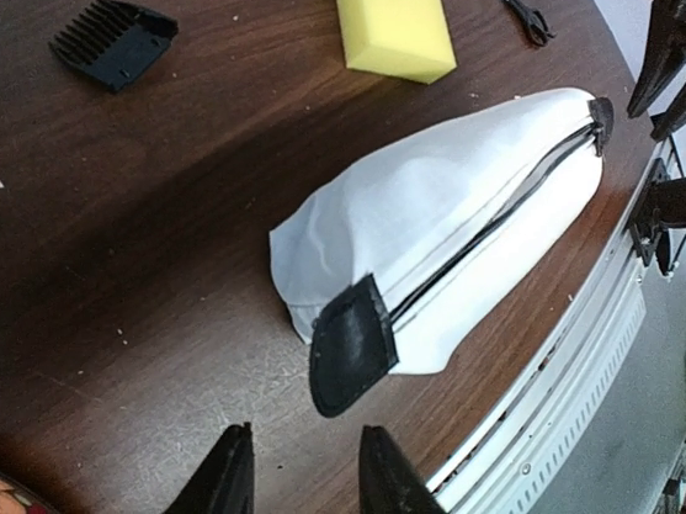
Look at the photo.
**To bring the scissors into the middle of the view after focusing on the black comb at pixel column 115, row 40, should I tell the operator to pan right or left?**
Right.

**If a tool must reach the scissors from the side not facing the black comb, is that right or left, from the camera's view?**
Right.

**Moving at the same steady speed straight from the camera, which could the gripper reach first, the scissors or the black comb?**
The black comb.

